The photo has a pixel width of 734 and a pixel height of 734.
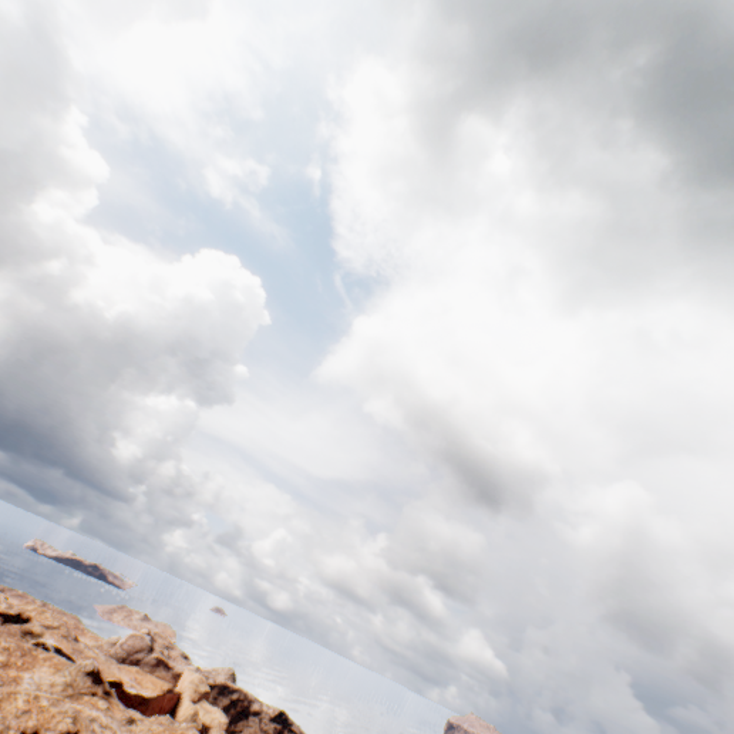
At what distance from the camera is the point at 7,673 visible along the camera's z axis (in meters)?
49.8

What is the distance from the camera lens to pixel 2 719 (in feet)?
119

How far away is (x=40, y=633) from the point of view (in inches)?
2462

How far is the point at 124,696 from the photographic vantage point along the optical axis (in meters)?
66.1

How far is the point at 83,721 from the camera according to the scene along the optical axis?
41458 millimetres

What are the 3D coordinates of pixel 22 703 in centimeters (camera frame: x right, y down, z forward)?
(-2852, 2782, 3949)

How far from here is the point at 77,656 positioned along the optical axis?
64127mm

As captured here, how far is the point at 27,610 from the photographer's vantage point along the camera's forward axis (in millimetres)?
71720

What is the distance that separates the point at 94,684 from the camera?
181 feet

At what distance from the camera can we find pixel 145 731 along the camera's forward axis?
4811 cm
